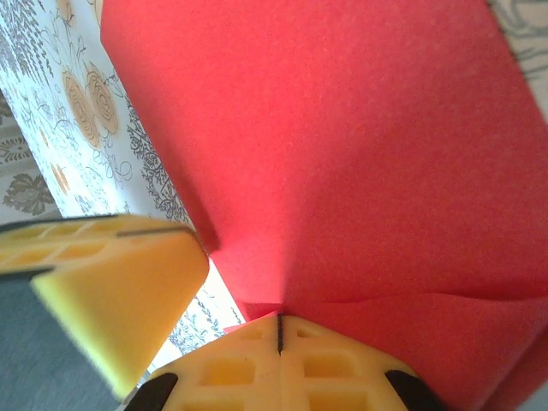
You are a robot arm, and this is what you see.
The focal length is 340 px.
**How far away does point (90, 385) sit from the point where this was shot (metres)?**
~0.076 metres

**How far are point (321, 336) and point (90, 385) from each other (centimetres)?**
~5.4 centimetres

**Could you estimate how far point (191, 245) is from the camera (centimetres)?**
~9.4 centimetres

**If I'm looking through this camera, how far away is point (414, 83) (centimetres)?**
~4.3 centimetres

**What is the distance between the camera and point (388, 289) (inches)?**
~2.4 inches

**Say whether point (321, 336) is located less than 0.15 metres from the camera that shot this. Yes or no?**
yes

